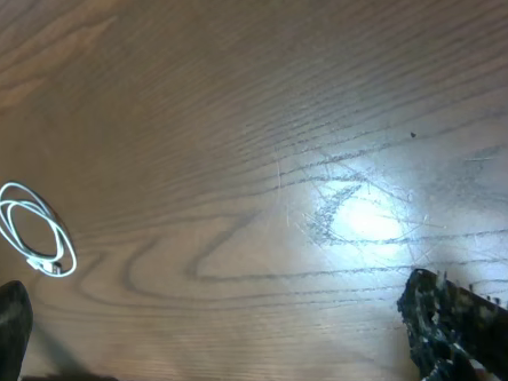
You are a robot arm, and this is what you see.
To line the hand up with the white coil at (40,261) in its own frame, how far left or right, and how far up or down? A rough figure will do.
Left 0.21m; down 0.22m
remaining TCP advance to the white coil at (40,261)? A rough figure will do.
0.31m
